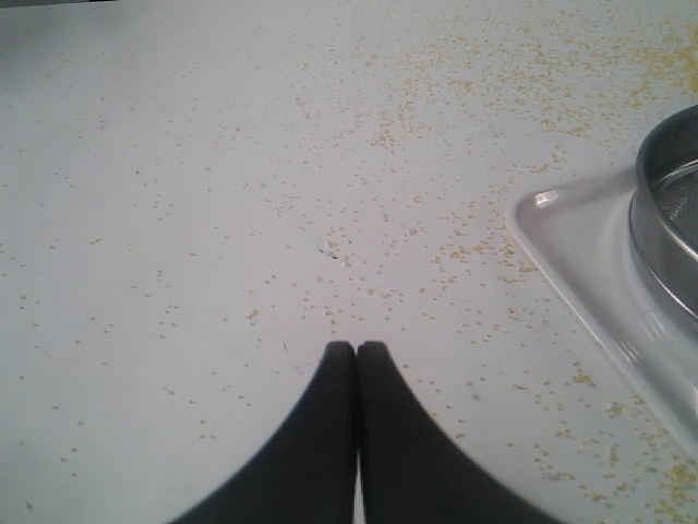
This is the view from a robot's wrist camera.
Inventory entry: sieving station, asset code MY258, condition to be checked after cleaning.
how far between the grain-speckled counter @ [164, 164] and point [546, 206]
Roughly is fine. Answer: 28 centimeters
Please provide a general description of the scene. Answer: A pale, flat surface is scattered with small yellowish-brown particles, which are denser towards the right. At the right edge, a round metal sieve rests on a light-coloured tray, both only partly in view. The dark, pointed jaws of a gripper extend into the picture from the bottom.
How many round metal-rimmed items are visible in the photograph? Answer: One.
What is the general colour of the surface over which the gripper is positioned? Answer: White or pale grey.
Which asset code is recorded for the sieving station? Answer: MY258.
